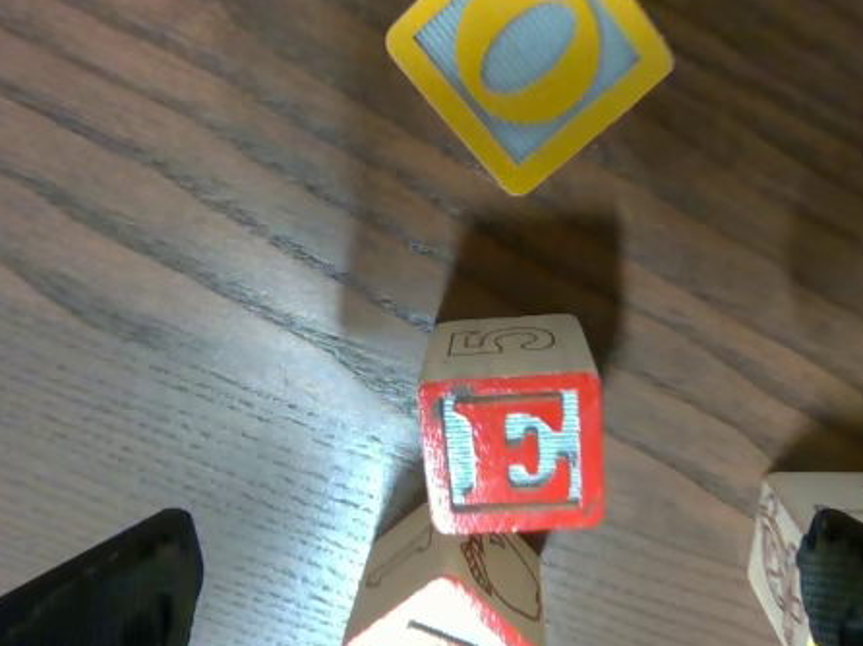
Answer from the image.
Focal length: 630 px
the red-bordered cube @ (x=509, y=395) distance from fingertips ... 0.024 m
